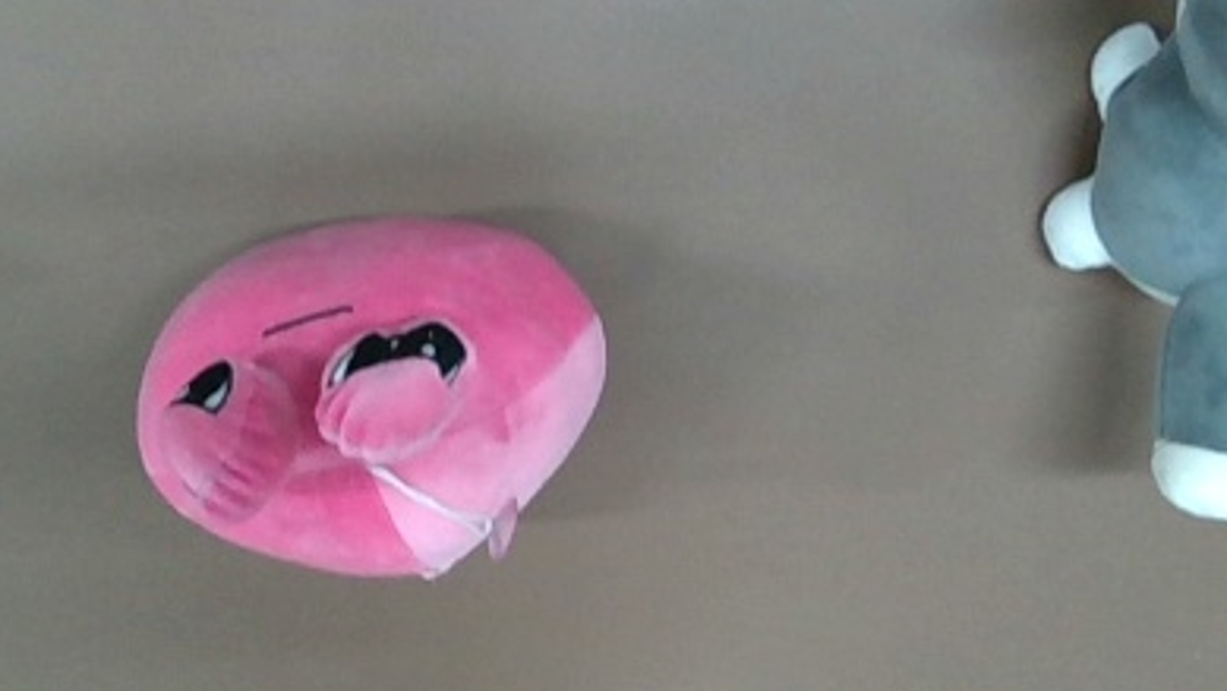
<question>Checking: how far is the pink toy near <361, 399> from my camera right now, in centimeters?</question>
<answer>38.7 centimeters</answer>
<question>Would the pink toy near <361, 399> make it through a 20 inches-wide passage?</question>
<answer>Yep</answer>
